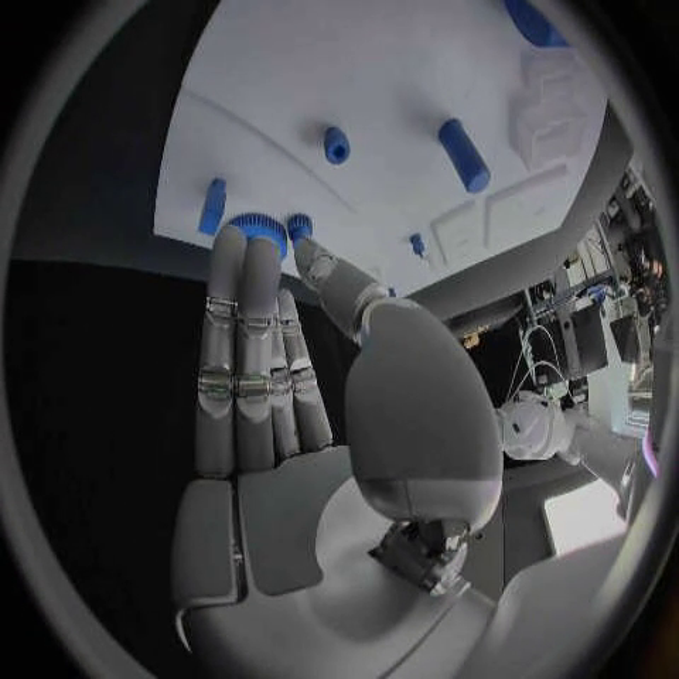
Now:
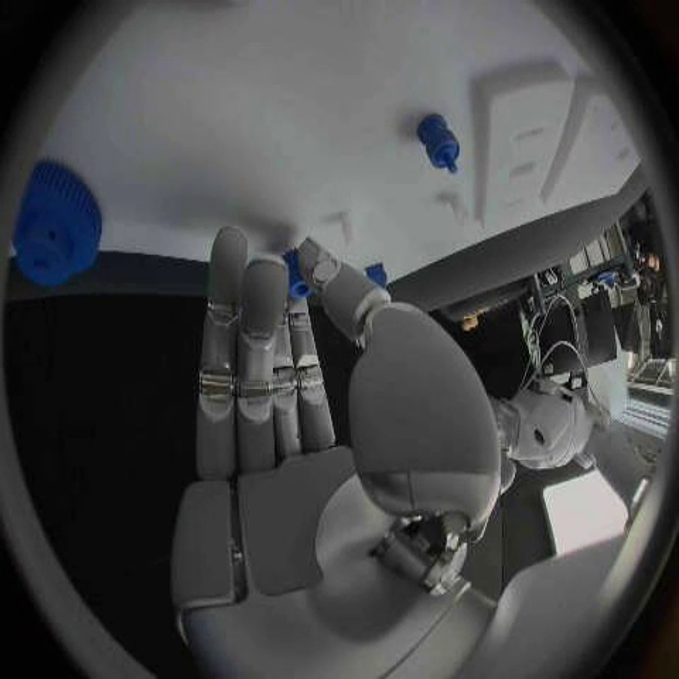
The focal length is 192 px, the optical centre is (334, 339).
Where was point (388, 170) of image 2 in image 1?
[398, 252]
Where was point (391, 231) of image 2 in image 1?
[398, 273]
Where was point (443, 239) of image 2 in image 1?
[428, 275]
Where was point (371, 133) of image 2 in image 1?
[392, 243]
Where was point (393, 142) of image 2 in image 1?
[400, 244]
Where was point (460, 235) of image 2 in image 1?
[438, 272]
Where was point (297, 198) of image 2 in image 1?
[362, 262]
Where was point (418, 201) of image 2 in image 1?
[411, 260]
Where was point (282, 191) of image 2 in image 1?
[357, 259]
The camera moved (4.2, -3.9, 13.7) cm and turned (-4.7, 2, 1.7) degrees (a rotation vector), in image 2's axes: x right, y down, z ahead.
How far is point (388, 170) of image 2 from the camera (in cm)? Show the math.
In image 1: (398, 252)
Lens distortion: too large to triangulate
Depth by eye ≈ 8.0 cm
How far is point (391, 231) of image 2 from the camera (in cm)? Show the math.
In image 1: (398, 273)
Lens distortion: too large to triangulate
Depth by eye ≈ 13.4 cm
